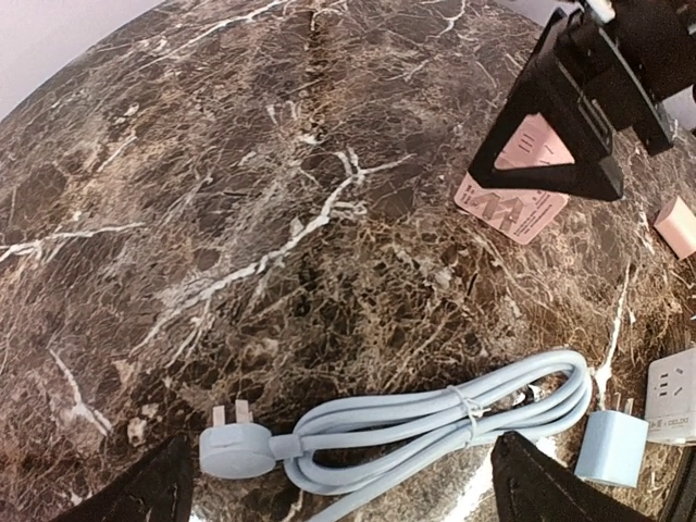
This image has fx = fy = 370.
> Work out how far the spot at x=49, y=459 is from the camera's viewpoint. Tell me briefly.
The spot at x=49, y=459 appears at a camera distance of 6.3 in.
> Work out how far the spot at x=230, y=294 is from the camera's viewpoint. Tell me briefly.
The spot at x=230, y=294 appears at a camera distance of 8.3 in.
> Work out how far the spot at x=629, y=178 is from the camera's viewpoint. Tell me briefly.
The spot at x=629, y=178 appears at a camera distance of 10.8 in.
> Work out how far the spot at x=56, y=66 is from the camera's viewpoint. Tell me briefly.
The spot at x=56, y=66 appears at a camera distance of 12.3 in.
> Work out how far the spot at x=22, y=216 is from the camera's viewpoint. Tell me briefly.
The spot at x=22, y=216 appears at a camera distance of 8.9 in.
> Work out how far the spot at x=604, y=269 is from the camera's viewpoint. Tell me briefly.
The spot at x=604, y=269 appears at a camera distance of 9.1 in.
